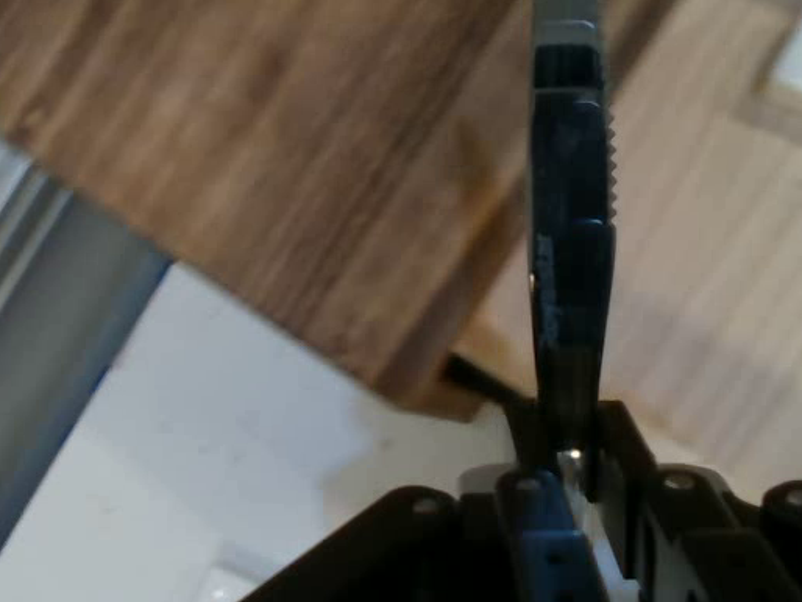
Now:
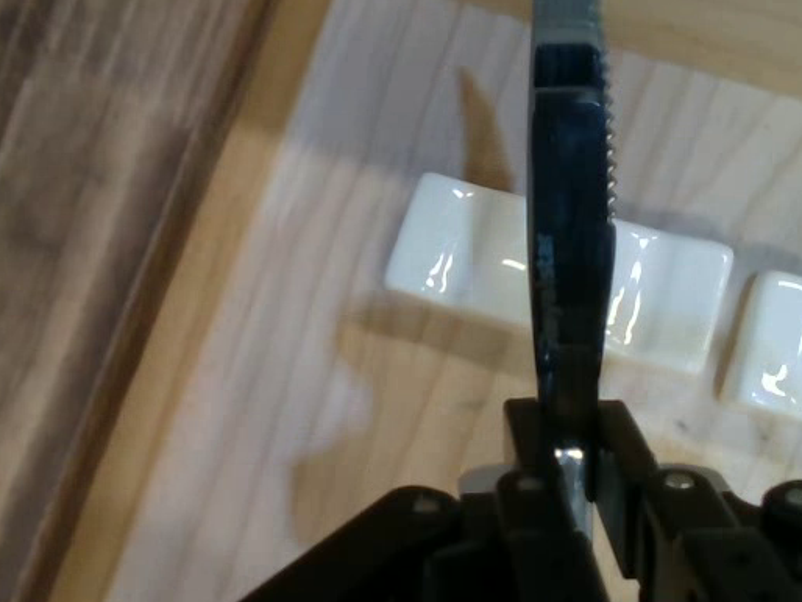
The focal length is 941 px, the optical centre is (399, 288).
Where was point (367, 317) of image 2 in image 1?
[734, 110]
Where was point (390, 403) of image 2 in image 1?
[741, 175]
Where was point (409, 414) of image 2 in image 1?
[755, 185]
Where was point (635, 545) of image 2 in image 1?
on the gripper
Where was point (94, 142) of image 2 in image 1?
out of view
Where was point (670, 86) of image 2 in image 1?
out of view
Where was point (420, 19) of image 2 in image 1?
out of view
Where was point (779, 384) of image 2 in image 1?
out of view
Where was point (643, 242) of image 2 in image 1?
out of view
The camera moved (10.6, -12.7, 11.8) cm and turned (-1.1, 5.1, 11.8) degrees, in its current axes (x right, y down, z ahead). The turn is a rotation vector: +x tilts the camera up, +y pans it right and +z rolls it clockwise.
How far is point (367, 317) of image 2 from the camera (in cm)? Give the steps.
In image 1: (734, 110)
Lens distortion: small
Without the rotation = (734, 110) rotated by (1.1, -5.1, -11.8) degrees = (600, 41)
Shift in y = 41 - 317 = -276 px
Pixels from centre = 41 - 288 = -247 px
Depth = (focal length * move down - pixels from centre * move ahead) / shift = (941 * (-12.7) - (-247) * 11.8) / (-276) = (-11950.7 - (-2914.6)) / (-276) = -9036.1 / (-276) = 32.7 cm
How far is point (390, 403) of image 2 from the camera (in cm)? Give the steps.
In image 1: (741, 175)
Lens distortion: small
Without the rotation = (741, 175) rotated by (1.1, -5.1, -11.8) degrees = (619, 102)
Shift in y = 102 - 403 = -301 px
Pixels from centre = 102 - 288 = -186 px
Depth = (focal length * move down - pixels from centre * move ahead) / shift = (941 * (-12.7) - (-186) * 11.8) / (-301) = (-11950.7 - (-2194.8)) / (-301) = -9755.9 / (-301) = 32.4 cm
